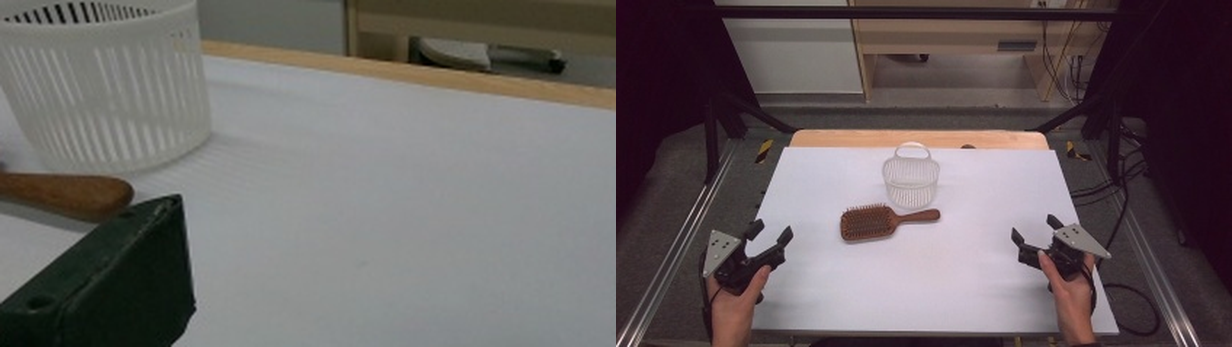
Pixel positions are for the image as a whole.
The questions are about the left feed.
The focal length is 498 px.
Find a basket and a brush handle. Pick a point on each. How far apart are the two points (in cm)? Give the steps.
Basket: at (94, 83), depth ≈ 27.3 cm
Brush handle: at (53, 191), depth ≈ 26.6 cm
Offset across the image ≈ 6.2 cm
Depth offset = 27.3 - 26.6 = 0.7 cm
Distance = sqrt(offset across the image^2 + depth offset^2) = sqrt(6.2^2 + 0.7^2) = 6.2 cm
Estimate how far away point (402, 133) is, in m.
0.351
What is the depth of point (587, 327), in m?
0.204
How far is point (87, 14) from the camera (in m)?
0.350
